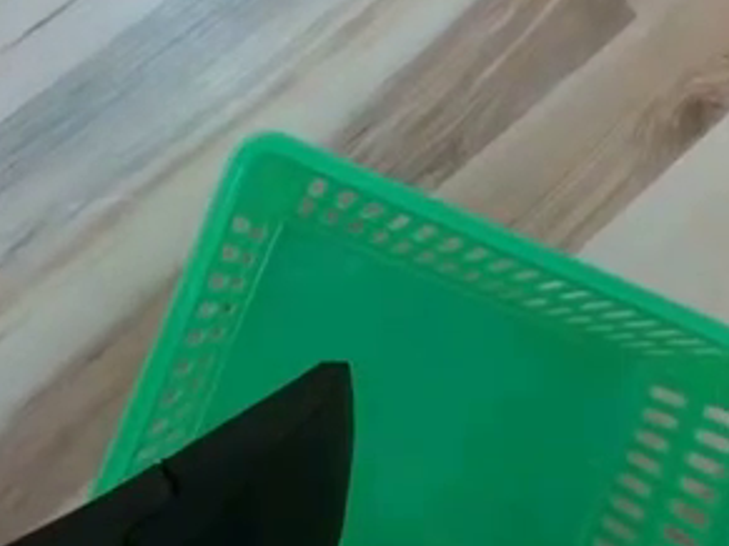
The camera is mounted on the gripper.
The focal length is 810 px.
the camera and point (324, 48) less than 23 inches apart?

yep

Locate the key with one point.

not in this picture

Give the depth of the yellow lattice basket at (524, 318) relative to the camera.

yellow lattice basket not visible

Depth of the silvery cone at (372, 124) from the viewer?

not found

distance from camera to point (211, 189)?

9.3 inches

